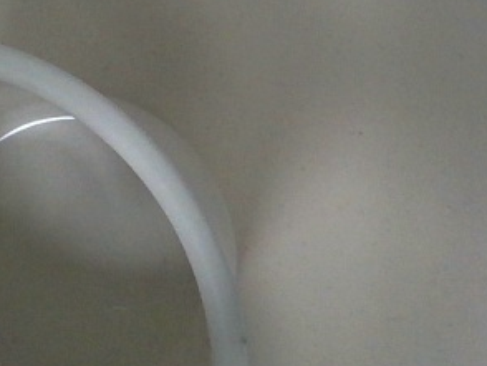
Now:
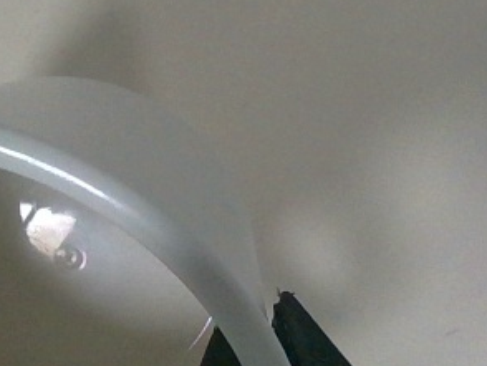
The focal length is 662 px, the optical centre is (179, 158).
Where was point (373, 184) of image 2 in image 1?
[420, 44]
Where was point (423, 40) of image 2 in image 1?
out of view
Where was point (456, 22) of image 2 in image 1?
out of view
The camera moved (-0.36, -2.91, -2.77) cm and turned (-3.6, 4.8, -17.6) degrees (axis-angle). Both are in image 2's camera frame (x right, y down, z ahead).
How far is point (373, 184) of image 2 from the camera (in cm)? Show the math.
In image 1: (420, 44)
Lens distortion: small
Without the rotation = (420, 44) rotated by (3.6, -4.8, 17.6) degrees = (390, 74)
Parallax in y = 74 - 184 = -110 px
Pixels from centre = 74 - 158 = -84 px
Depth = (focal length × move down - pixels from centre × move ahead) / parallax = (662 × (-2.91) - (-84) × (-2.77)) / (-110) = (-1926.42 - 232.68) / (-110) = -2159.1 / (-110) = 19.6 cm
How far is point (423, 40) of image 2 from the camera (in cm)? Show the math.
In image 1: out of view, so can't triangulate
Estimated depth ≈ 19.1 cm
